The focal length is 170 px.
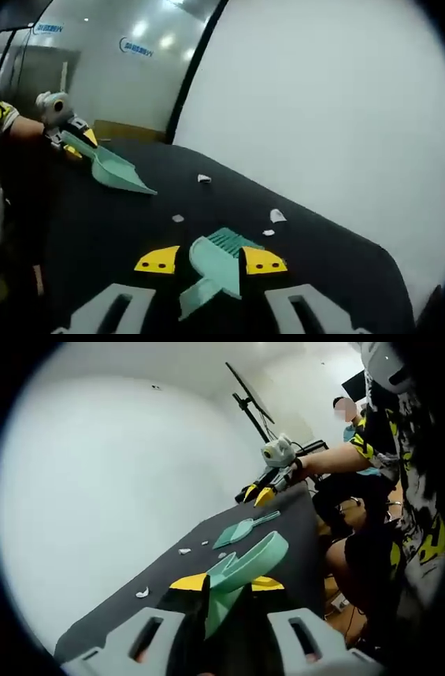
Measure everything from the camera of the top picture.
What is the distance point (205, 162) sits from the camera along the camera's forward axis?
0.740 metres

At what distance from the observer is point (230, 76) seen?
2.766ft

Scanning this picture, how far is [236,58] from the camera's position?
2.690 ft

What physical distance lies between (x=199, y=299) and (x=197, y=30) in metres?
1.410

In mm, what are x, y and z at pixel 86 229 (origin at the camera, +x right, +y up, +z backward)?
(-160, -75, -139)

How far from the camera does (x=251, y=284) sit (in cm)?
6.5

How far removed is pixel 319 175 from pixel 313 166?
39 millimetres

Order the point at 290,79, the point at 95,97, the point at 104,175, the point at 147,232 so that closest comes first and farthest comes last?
1. the point at 147,232
2. the point at 104,175
3. the point at 290,79
4. the point at 95,97

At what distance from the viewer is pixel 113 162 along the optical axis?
31.5 centimetres

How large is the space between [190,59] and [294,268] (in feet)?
4.215

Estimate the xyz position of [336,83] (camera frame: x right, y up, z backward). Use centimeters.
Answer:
(45.9, 33.0, -48.5)

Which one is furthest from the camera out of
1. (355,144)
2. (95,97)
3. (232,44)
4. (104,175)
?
(232,44)

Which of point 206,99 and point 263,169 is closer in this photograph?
point 263,169

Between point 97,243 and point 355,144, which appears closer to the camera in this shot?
point 97,243

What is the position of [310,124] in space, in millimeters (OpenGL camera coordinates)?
(341, 164, -569)

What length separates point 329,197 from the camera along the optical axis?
1.663ft

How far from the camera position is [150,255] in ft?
0.270

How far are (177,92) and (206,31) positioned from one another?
0.561 metres

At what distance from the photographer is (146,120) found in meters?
1.017

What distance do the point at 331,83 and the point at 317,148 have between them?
0.285 m

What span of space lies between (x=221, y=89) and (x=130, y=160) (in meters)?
0.676

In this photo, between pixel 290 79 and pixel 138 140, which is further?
pixel 138 140

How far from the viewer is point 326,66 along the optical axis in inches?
19.90
